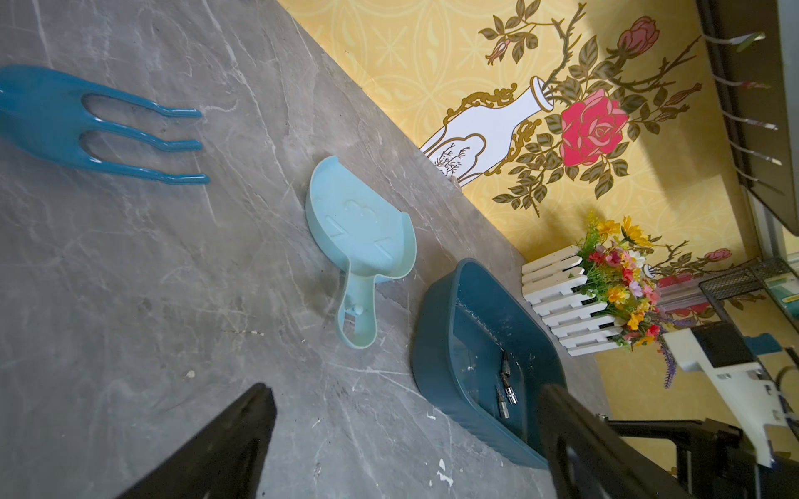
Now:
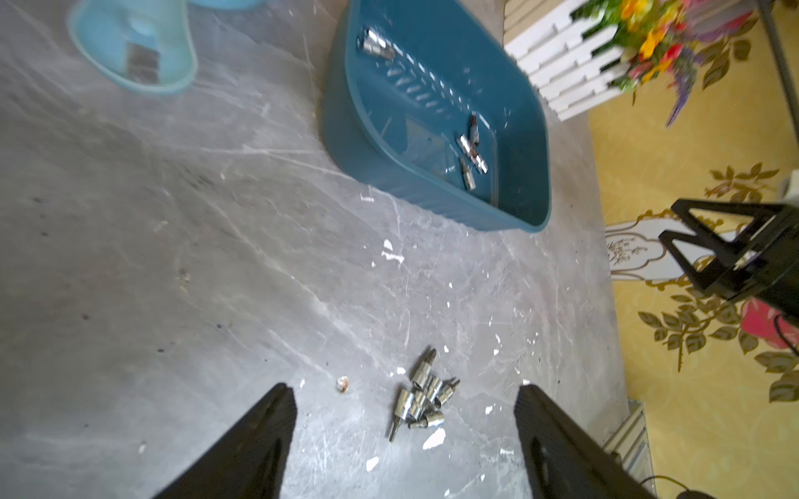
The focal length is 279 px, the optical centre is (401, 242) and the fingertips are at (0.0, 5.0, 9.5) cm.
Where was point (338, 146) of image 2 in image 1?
[424, 376]
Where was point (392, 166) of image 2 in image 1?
[462, 400]
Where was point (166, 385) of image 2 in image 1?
out of view
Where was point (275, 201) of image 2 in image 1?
[377, 412]
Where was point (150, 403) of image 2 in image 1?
out of view
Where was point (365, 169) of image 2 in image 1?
[439, 396]
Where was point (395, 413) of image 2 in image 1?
out of view
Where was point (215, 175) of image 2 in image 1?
[350, 388]
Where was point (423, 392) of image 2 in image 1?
out of view
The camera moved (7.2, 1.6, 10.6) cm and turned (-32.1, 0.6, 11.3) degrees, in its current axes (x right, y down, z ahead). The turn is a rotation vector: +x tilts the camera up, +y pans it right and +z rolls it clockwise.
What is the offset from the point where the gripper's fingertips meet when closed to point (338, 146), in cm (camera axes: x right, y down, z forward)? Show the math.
Match in image 1: (424, 376)
Lens distortion: small
With the camera's turn undone = (424, 376) rotated by (32.1, -0.6, -11.3) degrees = (428, 205)
Parallax in x = 428 − 338 = 90 px
Pixels from centre = 428 − 401 = 27 px
Depth = (focal length × move right − pixels from centre × move ahead) / parallax = (279 × 7.2 − 27 × 10.6) / 90 = (2008.8 − 286.2) / 90 = 1722.6 / 90 = 19.1 cm
Right of the camera ≈ -4.4 cm
Down from the camera ≈ -6.1 cm
Offset = (right, down, depth) − fingertips = (-4.4, -6.1, 19.1) − (0.0, 5.0, 9.5) = (-4.4, -11.1, 9.6) cm
Between the fingers? no
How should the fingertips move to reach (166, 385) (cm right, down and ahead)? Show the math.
Match in image 1: out of view, so can't triangulate
Depth by eye ≈ 13.7 cm
Right of the camera ≈ -11.6 cm
Down from the camera ≈ 6.6 cm
Offset = (right, down, depth) − fingertips = (-11.6, 6.6, 13.7) − (0.0, 5.0, 9.5) = (-11.6, 1.6, 4.2) cm
Between the fingers? no
